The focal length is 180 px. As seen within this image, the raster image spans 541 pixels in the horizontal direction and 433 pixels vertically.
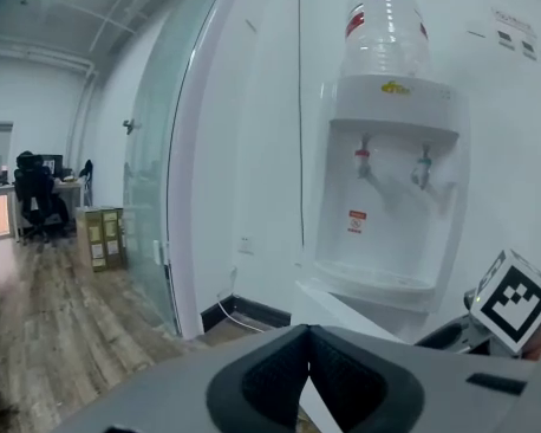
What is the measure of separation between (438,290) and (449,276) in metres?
0.034

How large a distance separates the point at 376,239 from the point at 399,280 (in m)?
0.093

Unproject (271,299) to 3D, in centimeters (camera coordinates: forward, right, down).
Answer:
(74.3, -0.5, 36.9)

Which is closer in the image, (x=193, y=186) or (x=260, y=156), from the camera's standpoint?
(x=193, y=186)

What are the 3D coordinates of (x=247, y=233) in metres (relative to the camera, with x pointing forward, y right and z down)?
(0.776, -0.100, 0.073)

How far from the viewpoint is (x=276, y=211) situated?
69.7 cm

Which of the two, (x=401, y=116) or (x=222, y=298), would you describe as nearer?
(x=401, y=116)

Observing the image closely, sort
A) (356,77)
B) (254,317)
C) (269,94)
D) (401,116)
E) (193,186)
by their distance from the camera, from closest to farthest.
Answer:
(401,116) → (356,77) → (193,186) → (269,94) → (254,317)

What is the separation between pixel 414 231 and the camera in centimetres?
27.1

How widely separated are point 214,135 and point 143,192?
396 mm

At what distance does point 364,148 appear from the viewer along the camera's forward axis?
275 millimetres

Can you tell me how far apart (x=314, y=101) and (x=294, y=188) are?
33.9 centimetres

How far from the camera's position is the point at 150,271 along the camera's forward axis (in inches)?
29.16

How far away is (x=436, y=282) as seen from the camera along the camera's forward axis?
0.747ft

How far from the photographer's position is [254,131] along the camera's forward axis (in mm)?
731

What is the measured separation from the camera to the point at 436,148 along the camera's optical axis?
241 millimetres

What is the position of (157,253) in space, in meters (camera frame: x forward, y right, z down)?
(0.607, -0.415, 0.125)

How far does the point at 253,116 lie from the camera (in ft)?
2.403

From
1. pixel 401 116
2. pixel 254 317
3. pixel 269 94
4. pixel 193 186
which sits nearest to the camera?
pixel 401 116

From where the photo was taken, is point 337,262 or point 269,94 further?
point 269,94

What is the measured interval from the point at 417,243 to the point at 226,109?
2.592ft

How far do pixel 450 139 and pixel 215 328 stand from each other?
99.4 centimetres

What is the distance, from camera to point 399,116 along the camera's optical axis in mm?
252
